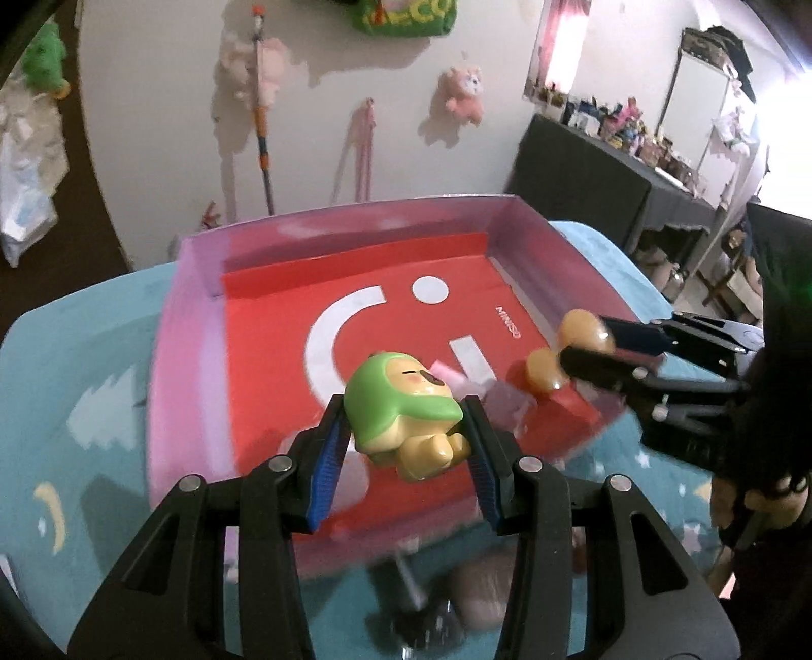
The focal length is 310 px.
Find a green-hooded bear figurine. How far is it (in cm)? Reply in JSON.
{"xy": [404, 406], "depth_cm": 9.1}
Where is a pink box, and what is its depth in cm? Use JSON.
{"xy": [193, 325], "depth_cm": 18.8}
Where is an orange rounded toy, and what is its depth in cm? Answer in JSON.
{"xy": [584, 328], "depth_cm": 15.7}
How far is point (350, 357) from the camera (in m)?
0.227
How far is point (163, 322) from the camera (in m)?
0.143
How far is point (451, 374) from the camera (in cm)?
20.8
